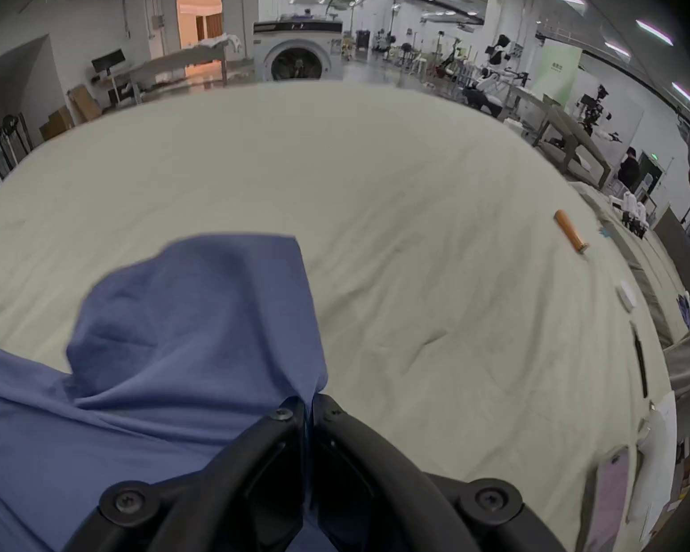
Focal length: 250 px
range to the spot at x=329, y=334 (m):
0.16
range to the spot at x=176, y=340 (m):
0.17
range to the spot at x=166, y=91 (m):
3.32
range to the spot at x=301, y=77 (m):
1.50
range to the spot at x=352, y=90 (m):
0.56
